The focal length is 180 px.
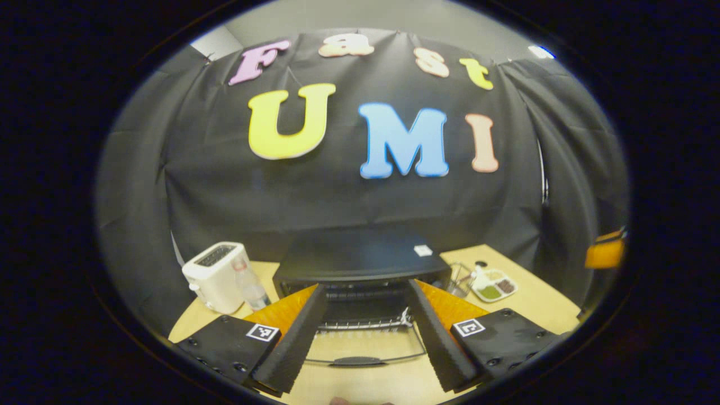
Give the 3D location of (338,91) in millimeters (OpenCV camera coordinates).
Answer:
(-82, -481, 533)

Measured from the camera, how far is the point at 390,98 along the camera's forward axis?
554 millimetres

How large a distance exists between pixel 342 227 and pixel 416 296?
21.14 inches

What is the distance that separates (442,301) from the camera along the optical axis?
10.0cm

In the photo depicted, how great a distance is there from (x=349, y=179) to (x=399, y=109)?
35.7cm

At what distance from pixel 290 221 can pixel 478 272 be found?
27.74 inches

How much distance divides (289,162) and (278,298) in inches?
20.02

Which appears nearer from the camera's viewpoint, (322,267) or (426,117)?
(322,267)

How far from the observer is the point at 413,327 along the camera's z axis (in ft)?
1.025

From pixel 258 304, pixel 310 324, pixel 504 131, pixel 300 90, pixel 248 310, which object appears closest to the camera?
pixel 310 324

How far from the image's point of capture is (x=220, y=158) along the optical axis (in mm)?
529

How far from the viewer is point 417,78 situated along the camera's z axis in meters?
0.531

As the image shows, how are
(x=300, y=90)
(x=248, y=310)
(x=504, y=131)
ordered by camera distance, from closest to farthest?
(x=248, y=310), (x=300, y=90), (x=504, y=131)

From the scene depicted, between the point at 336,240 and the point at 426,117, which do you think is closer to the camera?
the point at 336,240

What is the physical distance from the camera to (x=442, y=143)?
0.612m

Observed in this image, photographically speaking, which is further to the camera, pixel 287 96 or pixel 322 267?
pixel 287 96

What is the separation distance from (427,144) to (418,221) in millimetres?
341

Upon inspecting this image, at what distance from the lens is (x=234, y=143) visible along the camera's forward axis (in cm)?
52.6

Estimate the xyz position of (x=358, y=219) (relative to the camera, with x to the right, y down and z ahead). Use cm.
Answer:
(-0.7, 5.4, 64.4)

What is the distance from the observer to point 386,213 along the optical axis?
2.134 feet

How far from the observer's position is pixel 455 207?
0.675 metres

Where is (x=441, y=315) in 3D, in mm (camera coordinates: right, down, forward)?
(50, 76, 82)

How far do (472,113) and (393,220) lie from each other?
65.2 cm
